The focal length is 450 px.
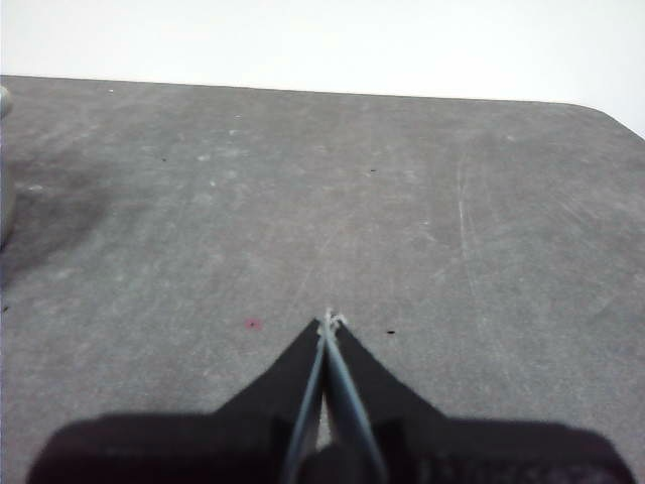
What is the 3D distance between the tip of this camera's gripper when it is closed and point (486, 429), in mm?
79

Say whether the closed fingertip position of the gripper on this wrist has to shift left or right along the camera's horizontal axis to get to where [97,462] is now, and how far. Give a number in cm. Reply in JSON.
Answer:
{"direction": "left", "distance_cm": 2.6}

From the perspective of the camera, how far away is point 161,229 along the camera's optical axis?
375mm

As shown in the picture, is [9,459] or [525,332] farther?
[525,332]

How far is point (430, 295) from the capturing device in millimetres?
322

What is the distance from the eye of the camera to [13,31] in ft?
2.234

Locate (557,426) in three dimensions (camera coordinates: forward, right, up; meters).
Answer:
(0.059, 0.029, -0.024)

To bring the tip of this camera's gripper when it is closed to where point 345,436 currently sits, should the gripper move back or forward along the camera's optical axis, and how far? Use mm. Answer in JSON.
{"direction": "back", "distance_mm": 38}

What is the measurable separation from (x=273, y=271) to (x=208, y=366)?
94 millimetres

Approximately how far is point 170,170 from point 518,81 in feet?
1.782

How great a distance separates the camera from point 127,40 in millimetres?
685

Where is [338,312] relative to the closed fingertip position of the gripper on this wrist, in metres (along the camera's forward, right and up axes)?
(0.170, 0.005, -0.022)

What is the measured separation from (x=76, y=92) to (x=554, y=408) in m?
0.707

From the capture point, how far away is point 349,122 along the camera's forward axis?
2.013ft

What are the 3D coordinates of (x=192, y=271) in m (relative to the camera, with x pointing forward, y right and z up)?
(0.331, -0.100, -0.023)

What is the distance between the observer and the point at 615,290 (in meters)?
0.337

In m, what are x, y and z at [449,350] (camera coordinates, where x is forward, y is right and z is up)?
(0.280, 0.073, -0.068)

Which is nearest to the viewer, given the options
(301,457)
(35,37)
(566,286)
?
(301,457)

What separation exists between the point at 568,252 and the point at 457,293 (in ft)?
0.395

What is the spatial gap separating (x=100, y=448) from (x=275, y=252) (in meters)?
0.305

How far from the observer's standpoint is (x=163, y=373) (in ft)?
0.838

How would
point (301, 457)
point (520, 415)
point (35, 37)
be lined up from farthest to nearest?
point (35, 37)
point (520, 415)
point (301, 457)

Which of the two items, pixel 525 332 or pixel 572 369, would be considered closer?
pixel 572 369

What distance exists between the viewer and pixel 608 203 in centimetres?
45.3

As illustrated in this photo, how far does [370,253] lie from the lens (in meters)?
0.361

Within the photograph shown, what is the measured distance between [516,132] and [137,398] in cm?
55.7
